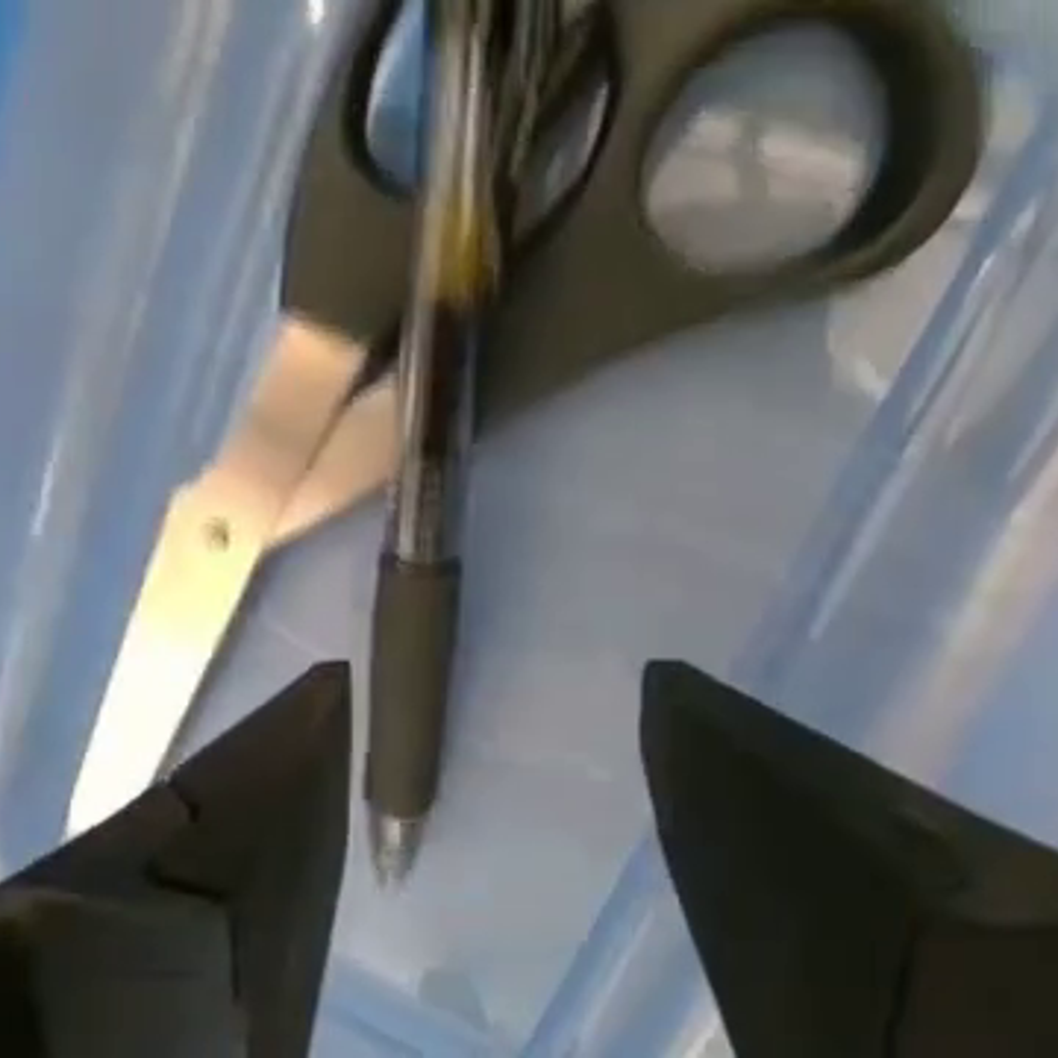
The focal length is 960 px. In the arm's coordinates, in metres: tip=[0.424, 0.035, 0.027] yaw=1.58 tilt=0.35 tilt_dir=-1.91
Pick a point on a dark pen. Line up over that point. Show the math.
Dark pen: at (424, 504)
Where the gripper would land: (541, 622)
Error right in the picture ≈ -0.014 m
Error up in the picture ≈ 0.019 m
Picture right, in the arm's axes = (cos(yaw), sin(yaw)) = (cos(1.58), sin(1.58)) = (-0.009, 1.000)
Picture up, in the arm's axes = (-sin(yaw), cos(yaw)) = (-1.000, -0.009)
Move = error right × picture right + error up × picture up = -0.014 × (-0.009, 1.000) + 0.019 × (-1.000, -0.009) = (-0.019, -0.014) m
Goal = tip + move = (0.424, 0.035) + (-0.019, -0.014) = (0.405, 0.021) m
Distance to move = √((-0.019)² + (-0.014)²) = 0.024 m
Already lined up (within 0.02 m)? 0.024 ≥ 0.02, so no
